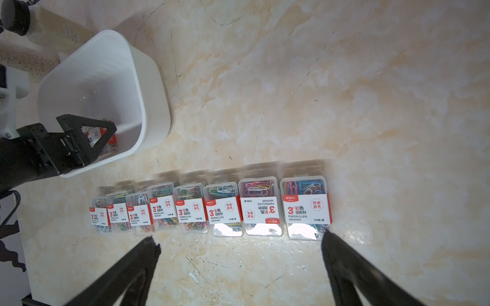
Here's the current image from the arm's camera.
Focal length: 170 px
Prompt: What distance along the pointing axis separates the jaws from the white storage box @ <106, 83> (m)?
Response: ~0.289 m

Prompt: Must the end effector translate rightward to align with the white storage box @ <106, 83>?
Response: no

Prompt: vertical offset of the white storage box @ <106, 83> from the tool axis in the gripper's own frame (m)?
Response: 0.045 m up

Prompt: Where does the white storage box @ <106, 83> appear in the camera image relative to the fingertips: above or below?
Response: above

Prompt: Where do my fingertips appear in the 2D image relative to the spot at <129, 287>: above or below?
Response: above

